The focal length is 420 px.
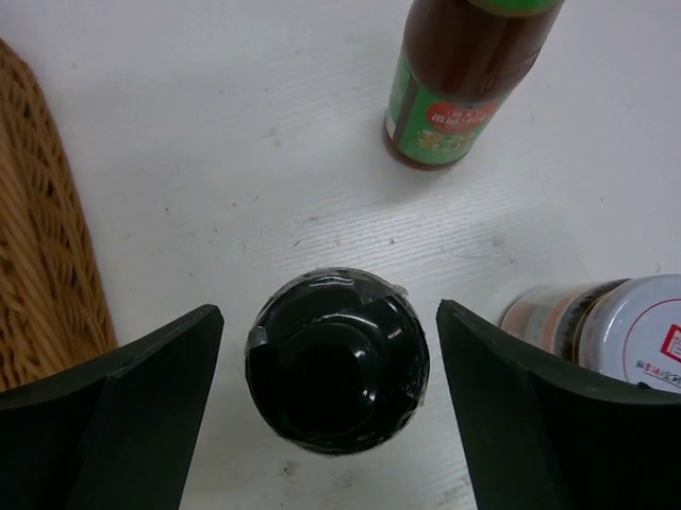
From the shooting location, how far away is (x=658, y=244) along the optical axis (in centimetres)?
24.1

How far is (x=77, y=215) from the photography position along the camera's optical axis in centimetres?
23.4

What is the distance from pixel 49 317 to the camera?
0.575 ft

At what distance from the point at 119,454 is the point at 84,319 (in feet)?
0.48

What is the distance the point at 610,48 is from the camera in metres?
0.26

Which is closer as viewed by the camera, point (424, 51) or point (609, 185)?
point (424, 51)

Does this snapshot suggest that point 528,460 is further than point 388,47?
No

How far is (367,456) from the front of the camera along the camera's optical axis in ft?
0.74

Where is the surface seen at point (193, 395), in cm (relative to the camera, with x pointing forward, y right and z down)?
(12.2, -4.4, 4.0)

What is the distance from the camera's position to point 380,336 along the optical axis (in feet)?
0.36

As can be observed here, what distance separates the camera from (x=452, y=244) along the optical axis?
0.789ft

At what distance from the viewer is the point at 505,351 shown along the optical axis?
9.4 centimetres

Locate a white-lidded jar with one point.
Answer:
[637, 329]

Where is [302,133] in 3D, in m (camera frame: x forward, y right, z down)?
(0.249, -0.024, -0.075)

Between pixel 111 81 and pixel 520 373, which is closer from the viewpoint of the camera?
pixel 520 373

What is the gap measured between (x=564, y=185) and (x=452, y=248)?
7.8cm

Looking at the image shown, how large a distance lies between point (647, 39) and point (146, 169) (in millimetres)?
319

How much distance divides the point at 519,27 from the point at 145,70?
8.69 inches
